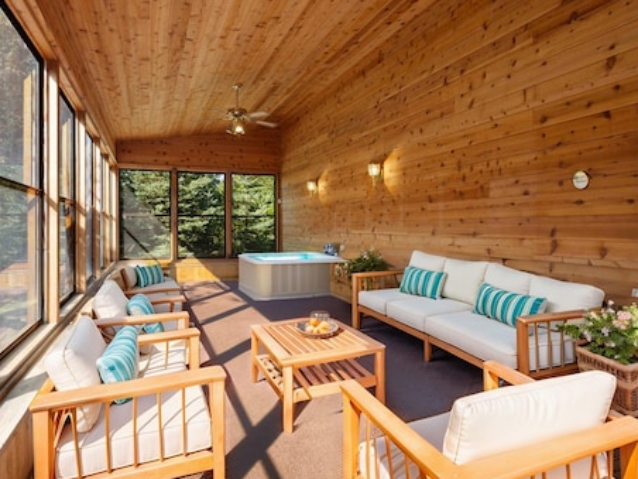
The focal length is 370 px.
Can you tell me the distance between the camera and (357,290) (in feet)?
14.9

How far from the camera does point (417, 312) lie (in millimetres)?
3600

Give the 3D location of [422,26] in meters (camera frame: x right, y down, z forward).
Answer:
(1.18, -2.52, 4.56)

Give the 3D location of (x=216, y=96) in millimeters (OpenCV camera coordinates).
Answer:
(-1657, -2269, 5668)

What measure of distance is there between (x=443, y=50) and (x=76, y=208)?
4.39 metres

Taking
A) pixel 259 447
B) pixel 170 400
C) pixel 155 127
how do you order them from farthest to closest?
pixel 155 127, pixel 259 447, pixel 170 400

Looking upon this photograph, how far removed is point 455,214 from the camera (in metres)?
4.32

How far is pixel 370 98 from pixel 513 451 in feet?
17.0

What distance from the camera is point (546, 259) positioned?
3465mm

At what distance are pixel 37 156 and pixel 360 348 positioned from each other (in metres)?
2.68

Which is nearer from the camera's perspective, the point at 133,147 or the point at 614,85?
the point at 614,85

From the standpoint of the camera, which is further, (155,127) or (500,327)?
(155,127)

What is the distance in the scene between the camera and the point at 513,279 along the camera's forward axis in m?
3.46

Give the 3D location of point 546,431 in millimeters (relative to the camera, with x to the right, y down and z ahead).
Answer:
(690, 594, 1240)

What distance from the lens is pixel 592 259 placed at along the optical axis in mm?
3135

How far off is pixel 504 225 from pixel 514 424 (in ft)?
9.72

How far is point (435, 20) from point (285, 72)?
2.06 metres

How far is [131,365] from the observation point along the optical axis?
1.72 metres

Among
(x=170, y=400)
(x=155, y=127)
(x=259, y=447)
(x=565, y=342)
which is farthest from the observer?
(x=155, y=127)

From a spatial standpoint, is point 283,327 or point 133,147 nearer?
point 283,327

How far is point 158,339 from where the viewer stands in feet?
7.22

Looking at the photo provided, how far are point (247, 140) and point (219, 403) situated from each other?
751 centimetres

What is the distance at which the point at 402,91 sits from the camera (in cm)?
494
